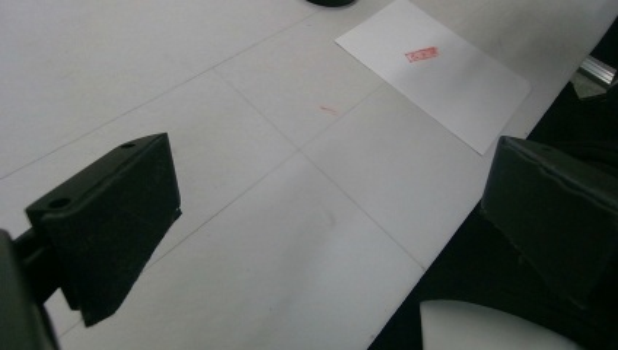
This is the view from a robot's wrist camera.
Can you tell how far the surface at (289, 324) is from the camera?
16.0 centimetres
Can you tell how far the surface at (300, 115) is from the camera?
22.3 centimetres
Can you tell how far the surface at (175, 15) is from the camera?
25.1 centimetres
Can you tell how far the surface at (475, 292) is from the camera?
20.0 centimetres
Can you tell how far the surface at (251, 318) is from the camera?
15.9 centimetres
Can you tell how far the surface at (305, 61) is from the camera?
24.9 centimetres
